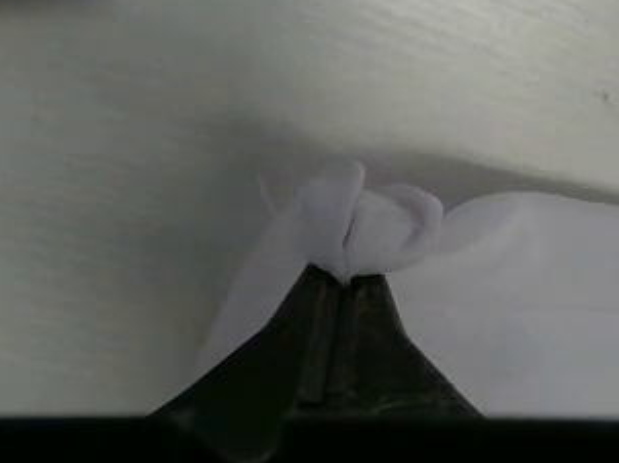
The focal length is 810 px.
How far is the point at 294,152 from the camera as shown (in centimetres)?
19.9

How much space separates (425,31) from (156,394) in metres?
0.117

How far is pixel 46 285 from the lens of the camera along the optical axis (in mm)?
208

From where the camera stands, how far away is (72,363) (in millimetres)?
215

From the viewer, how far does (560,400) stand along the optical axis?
227mm

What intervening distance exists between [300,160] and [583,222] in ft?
0.249

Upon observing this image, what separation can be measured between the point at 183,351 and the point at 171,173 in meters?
0.048

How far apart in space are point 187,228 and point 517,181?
0.278 ft

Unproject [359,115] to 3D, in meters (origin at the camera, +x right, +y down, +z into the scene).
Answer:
(0.013, -0.029, 0.197)

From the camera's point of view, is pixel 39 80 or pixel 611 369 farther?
pixel 611 369

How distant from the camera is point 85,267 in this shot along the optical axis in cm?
20.7

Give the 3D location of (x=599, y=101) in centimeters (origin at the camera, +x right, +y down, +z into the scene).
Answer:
(7.4, -3.3, 19.8)

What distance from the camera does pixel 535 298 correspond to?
215mm

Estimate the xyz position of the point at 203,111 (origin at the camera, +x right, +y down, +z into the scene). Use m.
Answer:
(-0.025, -0.029, 0.195)

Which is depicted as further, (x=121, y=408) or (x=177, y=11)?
(x=121, y=408)

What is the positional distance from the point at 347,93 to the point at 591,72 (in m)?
0.062

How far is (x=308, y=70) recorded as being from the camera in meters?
0.193

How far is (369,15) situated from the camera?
7.45 inches

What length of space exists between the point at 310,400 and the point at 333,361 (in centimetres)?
1.2

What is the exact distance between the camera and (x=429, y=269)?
209 millimetres

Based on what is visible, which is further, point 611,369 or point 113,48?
point 611,369
